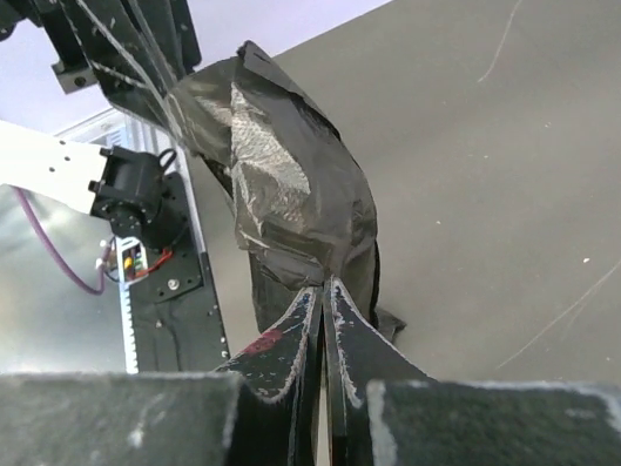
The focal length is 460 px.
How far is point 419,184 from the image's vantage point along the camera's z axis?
566mm

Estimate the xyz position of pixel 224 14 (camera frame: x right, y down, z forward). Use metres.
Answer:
(-0.136, -0.347, 0.729)

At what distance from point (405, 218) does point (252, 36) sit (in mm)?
438

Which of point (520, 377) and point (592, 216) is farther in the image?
point (592, 216)

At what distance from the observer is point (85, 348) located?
607mm

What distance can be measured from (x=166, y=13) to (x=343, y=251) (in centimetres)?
14.3

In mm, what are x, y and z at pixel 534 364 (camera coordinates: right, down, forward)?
(219, 129, 438)

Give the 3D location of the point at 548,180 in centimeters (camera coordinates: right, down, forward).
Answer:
(27.7, -6.1, 51.7)

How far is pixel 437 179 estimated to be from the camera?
562 mm

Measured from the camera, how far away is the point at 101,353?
594 millimetres

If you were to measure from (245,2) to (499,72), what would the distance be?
0.404 meters

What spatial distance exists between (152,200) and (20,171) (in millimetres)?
131

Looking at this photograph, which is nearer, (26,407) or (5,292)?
(26,407)

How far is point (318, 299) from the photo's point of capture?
0.401 feet

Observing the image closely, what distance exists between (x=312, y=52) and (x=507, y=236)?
0.434m

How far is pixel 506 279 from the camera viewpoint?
48.2 centimetres

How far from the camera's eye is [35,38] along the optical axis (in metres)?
0.682

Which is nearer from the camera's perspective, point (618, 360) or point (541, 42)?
point (618, 360)

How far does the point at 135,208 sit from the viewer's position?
535 millimetres

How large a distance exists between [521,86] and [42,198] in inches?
29.50

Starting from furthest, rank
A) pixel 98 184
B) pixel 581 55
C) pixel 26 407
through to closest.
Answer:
pixel 581 55 > pixel 98 184 > pixel 26 407

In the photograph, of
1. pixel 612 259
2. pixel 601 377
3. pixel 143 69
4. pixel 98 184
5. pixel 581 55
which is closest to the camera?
pixel 143 69

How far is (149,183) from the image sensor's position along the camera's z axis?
542mm
